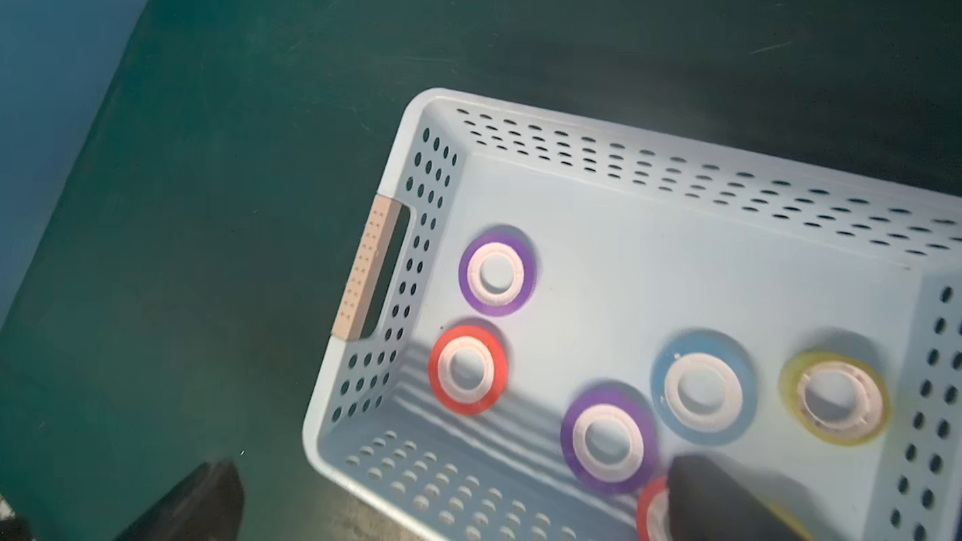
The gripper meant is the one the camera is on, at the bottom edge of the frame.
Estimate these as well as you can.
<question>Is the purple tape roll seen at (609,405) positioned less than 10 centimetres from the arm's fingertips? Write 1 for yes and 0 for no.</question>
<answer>0</answer>
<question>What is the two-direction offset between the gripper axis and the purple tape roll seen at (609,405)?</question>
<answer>right 10.0 centimetres / down 12.0 centimetres</answer>
